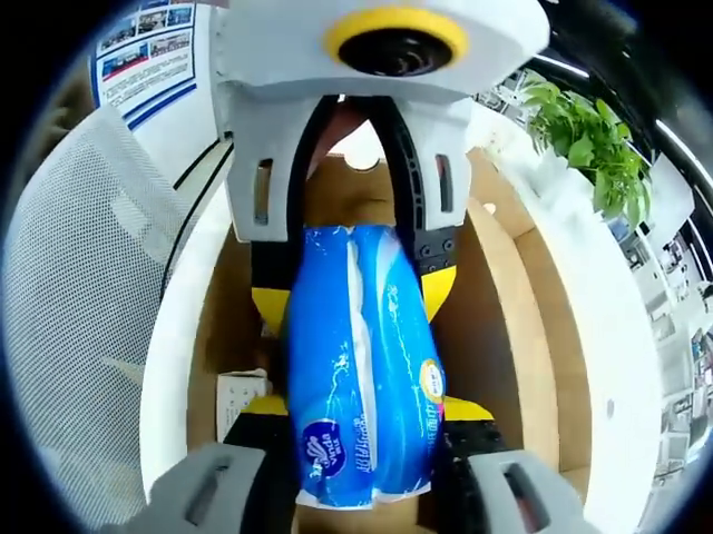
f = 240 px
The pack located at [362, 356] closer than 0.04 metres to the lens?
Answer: no
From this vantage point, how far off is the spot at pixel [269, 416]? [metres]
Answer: roughly 0.073 metres
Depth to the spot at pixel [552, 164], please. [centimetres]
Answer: roughly 34.3 centimetres
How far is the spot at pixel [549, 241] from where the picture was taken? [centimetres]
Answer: roughly 32.4 centimetres
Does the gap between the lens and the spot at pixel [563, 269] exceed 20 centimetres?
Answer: yes
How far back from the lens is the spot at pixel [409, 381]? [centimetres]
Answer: roughly 7.9 centimetres
